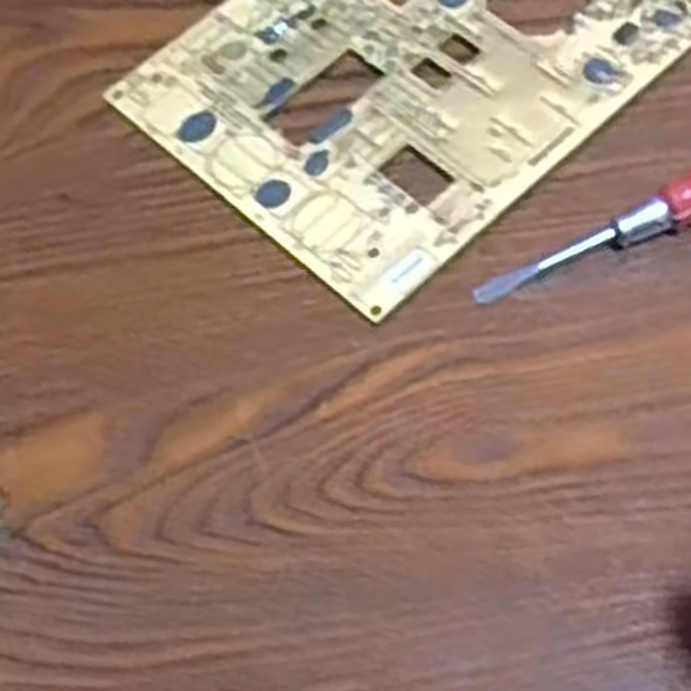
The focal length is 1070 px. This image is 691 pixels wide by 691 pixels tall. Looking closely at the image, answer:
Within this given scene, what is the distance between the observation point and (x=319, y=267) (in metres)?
0.428

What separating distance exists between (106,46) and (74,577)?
236mm

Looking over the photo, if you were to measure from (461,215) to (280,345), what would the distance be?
8.6 cm

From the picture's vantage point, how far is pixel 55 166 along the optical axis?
18.66 inches

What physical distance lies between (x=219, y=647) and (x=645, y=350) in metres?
0.185

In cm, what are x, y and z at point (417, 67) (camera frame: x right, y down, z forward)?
(3.2, -11.3, 46.7)

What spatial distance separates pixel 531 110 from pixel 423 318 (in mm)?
101

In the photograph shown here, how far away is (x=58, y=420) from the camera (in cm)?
41.5

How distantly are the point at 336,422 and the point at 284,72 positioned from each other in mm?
163

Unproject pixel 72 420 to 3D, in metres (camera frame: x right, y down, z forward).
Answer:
(-0.098, 0.029, 0.415)

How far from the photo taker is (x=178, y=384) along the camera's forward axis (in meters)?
0.417

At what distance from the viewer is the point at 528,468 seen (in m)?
0.373

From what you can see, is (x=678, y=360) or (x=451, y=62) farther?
(x=451, y=62)

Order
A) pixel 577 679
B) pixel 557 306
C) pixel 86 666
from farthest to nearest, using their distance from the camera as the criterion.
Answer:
pixel 557 306
pixel 86 666
pixel 577 679

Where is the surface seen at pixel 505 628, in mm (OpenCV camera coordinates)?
(53, 94, 345)

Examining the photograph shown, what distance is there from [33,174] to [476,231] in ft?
0.597

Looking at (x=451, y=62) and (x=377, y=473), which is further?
(x=451, y=62)

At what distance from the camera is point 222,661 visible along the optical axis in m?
0.357

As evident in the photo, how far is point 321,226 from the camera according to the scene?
0.435 metres

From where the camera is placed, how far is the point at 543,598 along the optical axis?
348 mm

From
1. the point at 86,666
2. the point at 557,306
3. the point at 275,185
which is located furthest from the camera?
the point at 275,185

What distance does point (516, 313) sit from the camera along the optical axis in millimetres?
406

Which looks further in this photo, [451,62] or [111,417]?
[451,62]
